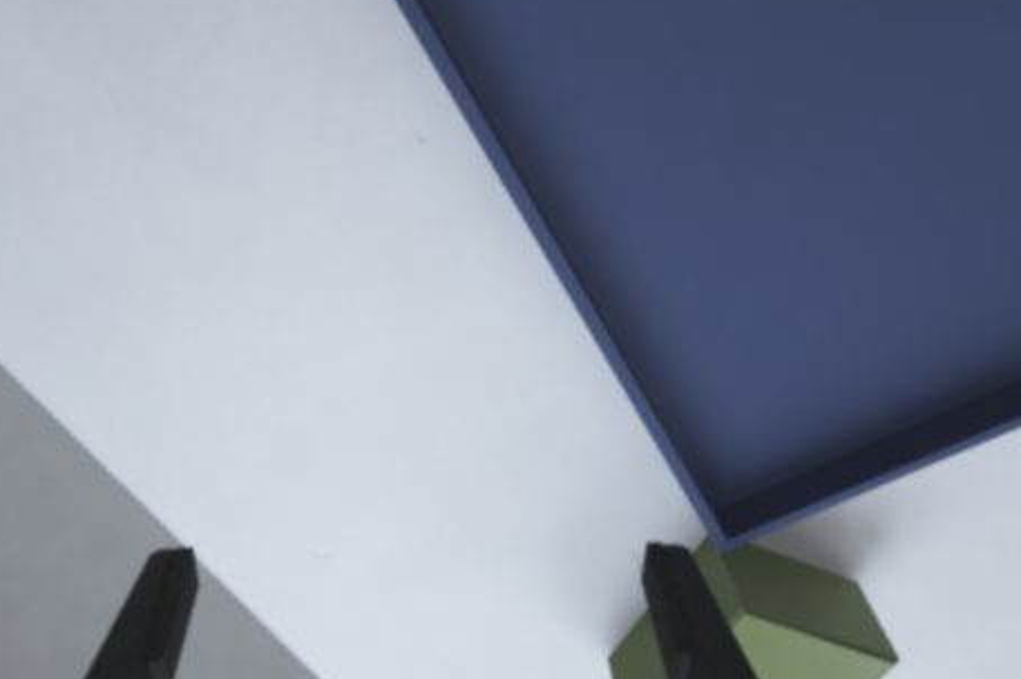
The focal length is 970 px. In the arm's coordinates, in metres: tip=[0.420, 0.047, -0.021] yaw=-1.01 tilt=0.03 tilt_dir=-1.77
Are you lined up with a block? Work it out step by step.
Block: pixel (780, 633)
Spot straight below the gripper: (415, 344)
Offset right in the picture: about 0.062 m
Offset up in the picture: about -0.047 m
Picture right, in the arm's axes = (cos(yaw), sin(yaw)) = (cos(-1.01), sin(-1.01)) = (0.532, -0.847)
Picture up, in the arm's axes = (-sin(yaw), cos(yaw)) = (0.847, 0.532)
Move = offset right * picture right + offset up * picture up = 0.062 * (0.532, -0.847) + (-0.047) * (0.847, 0.532) = (-0.007, -0.078) m
Target = tip + move = (0.420, 0.047) + (-0.007, -0.078) = (0.413, -0.031) m
Distance to move = sqrt((-0.007)^2 + (-0.078)^2) = 0.078 m
Lined up (within 0.02 m)? 0.078 >= 0.02, so no
